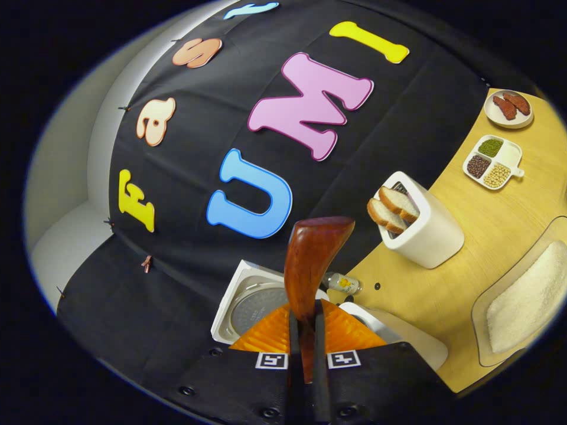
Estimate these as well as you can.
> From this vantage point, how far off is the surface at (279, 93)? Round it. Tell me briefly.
It's roughly 49 cm from the lens.
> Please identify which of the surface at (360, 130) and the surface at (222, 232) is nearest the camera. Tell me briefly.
The surface at (360, 130).
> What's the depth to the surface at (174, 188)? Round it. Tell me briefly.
The depth is 71 cm.
